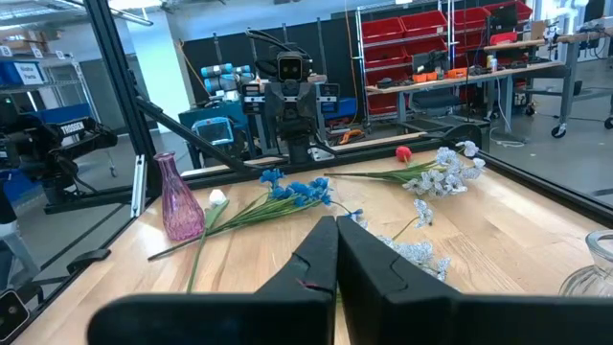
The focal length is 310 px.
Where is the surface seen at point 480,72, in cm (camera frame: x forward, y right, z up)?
(301.2, 169.5, 99.7)

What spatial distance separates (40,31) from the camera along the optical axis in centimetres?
380.0

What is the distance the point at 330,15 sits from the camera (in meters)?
4.24

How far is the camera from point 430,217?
1.520 ft

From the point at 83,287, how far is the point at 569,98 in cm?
399.0

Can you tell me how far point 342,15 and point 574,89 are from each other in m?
2.79

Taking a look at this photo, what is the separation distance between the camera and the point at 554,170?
2.40 metres

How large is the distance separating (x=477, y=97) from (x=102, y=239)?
4409 mm

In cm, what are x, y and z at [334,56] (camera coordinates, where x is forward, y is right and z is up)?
(430.4, 38.1, 164.3)

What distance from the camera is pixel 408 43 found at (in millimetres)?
3962

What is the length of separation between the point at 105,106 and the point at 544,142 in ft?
17.33

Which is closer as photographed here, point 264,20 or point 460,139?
point 460,139

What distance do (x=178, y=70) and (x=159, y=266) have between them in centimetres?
467.2

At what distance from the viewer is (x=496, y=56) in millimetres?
3620

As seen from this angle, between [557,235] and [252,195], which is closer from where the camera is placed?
[557,235]

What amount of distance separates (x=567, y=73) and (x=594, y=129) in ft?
2.12

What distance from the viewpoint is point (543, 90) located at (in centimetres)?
334.6

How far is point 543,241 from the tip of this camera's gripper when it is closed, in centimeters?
39.3

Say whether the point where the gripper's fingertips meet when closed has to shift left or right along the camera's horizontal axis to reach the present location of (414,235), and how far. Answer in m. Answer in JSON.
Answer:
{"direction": "right", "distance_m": 0.139}

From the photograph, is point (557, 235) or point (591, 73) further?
point (591, 73)

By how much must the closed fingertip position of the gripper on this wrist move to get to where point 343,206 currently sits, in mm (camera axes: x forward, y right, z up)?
(434, 52, -38)

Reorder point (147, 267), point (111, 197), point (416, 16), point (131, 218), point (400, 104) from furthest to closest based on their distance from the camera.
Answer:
point (416, 16)
point (400, 104)
point (111, 197)
point (131, 218)
point (147, 267)

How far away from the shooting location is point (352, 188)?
616 mm

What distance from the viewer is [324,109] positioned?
601mm

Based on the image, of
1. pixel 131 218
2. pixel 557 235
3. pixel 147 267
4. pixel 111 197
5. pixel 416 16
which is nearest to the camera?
pixel 557 235

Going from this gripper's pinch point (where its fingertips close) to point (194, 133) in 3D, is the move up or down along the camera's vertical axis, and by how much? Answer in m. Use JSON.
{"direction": "up", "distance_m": 0.113}

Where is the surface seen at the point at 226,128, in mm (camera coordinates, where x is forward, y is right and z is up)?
(2622, -685, 382)
